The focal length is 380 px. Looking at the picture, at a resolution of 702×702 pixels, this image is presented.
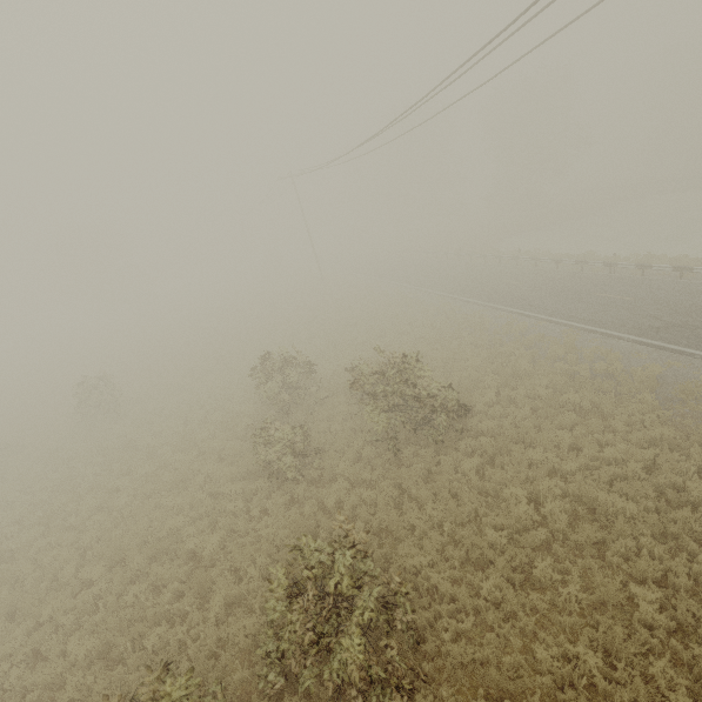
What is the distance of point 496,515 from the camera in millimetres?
9940

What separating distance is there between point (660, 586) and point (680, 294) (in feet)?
53.6

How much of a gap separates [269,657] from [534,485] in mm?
7421

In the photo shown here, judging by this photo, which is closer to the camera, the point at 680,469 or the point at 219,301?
the point at 680,469

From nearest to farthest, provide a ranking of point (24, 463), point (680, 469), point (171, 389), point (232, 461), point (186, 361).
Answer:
point (680, 469)
point (232, 461)
point (24, 463)
point (171, 389)
point (186, 361)

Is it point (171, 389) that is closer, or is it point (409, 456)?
point (409, 456)

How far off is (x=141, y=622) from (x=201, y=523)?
117 inches

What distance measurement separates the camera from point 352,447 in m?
13.3

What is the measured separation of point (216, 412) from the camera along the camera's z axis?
19932 mm

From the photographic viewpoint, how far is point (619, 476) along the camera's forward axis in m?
9.95

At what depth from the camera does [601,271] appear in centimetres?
2478

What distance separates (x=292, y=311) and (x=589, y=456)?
2872 centimetres

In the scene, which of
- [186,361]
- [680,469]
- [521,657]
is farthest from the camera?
[186,361]

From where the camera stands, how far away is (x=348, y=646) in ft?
19.5

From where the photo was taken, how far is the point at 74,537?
1291 cm

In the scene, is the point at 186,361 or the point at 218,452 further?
the point at 186,361
